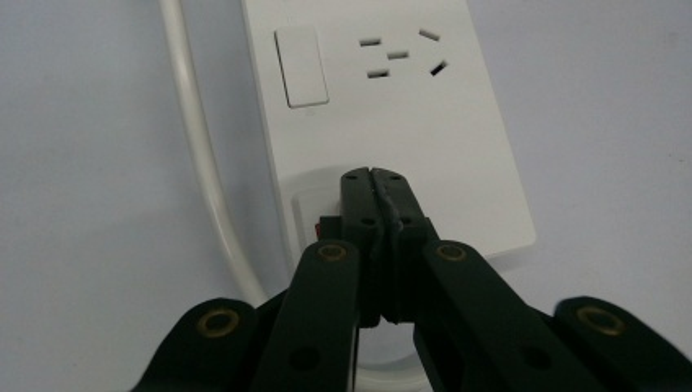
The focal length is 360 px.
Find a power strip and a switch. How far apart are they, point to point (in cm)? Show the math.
Power strip: pixel (376, 89), depth ≈ 12.4 cm
Switch: pixel (296, 36), depth ≈ 12.3 cm
Offset in the image plane ≈ 3.3 cm
Depth offset = 12.4 - 12.3 = 0.1 cm
Total distance = sqrt(offset in the image plane^2 + depth offset^2) = sqrt(3.3^2 + 0.1^2) = 3.3 cm
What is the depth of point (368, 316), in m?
0.08
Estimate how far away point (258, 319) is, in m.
0.06
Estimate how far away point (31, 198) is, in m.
0.12
